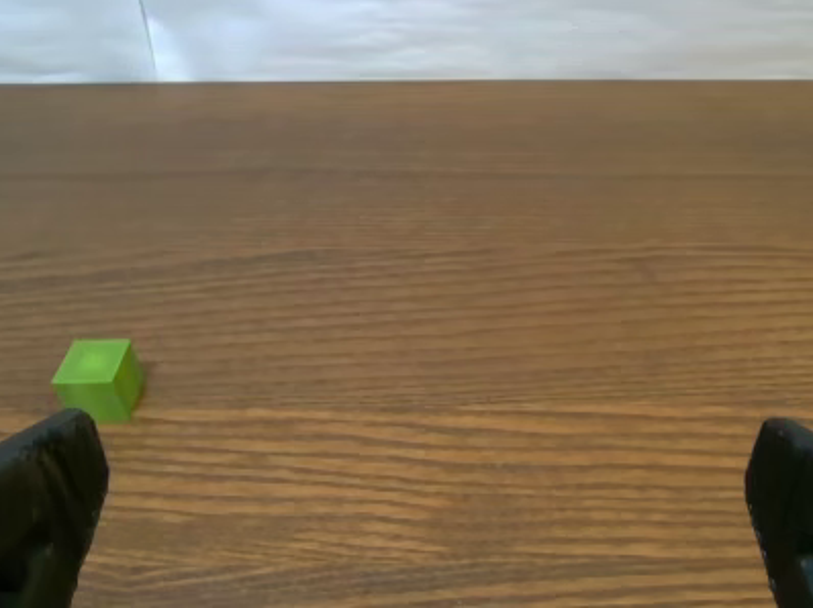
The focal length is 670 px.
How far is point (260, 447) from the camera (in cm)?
28.7
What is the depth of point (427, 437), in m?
0.293
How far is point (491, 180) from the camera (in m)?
0.471
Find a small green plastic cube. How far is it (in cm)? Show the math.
Pixel: (101, 372)
Edge pixels: (99, 341), (99, 421)
Size in the image = 421 - 341 = 80 px
Physical size ~ 3.5 cm
Distance = focal length * physical size / size in the image = 670 * 3.5 / 80 = 29.3 cm
